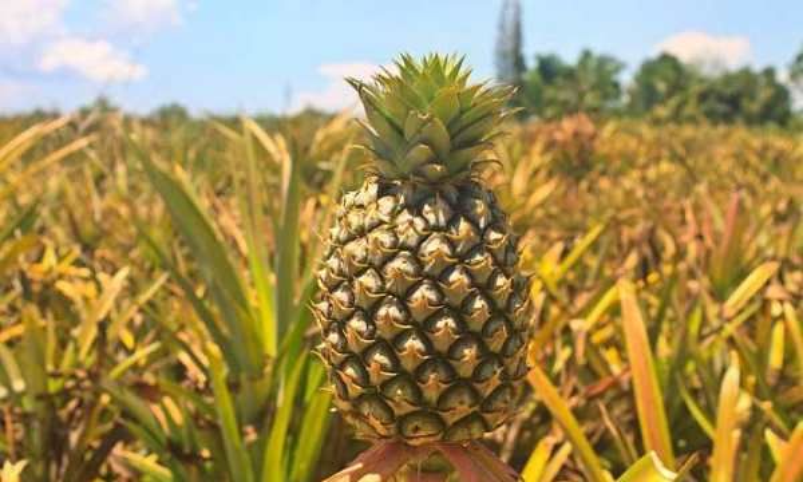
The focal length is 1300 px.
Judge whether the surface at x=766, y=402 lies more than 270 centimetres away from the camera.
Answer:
no
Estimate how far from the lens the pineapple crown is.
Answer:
approx. 83.8 centimetres
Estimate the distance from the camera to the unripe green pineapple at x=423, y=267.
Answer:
approx. 82.2 centimetres
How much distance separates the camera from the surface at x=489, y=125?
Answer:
approx. 85.9 centimetres
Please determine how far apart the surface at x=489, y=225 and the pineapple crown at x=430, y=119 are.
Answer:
approx. 7.8 centimetres
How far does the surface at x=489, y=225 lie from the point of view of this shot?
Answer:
approx. 83.6 centimetres
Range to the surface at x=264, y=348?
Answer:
approx. 117.5 centimetres
